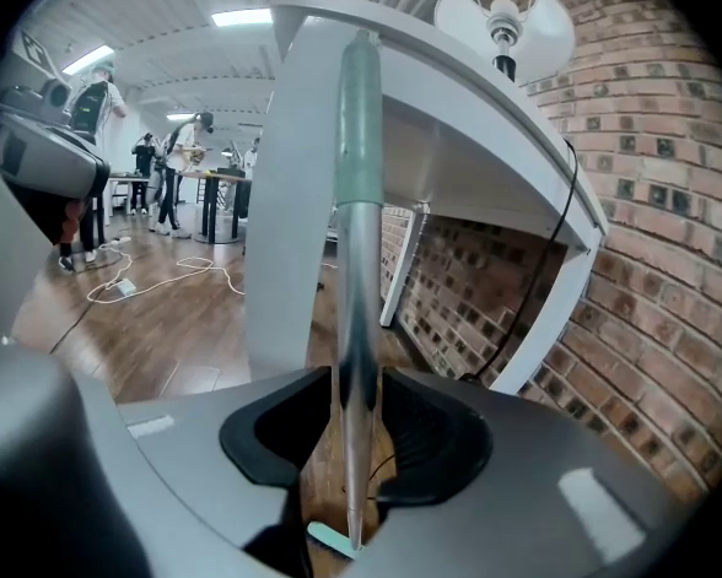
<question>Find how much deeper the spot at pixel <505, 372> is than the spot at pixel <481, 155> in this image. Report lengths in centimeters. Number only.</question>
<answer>24.3</answer>
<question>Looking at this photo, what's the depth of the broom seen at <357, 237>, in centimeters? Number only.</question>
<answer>8.4</answer>
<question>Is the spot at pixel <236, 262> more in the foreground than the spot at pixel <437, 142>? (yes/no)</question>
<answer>no</answer>
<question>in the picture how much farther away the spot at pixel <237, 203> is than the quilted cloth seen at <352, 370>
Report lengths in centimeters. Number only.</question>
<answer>not in the image</answer>
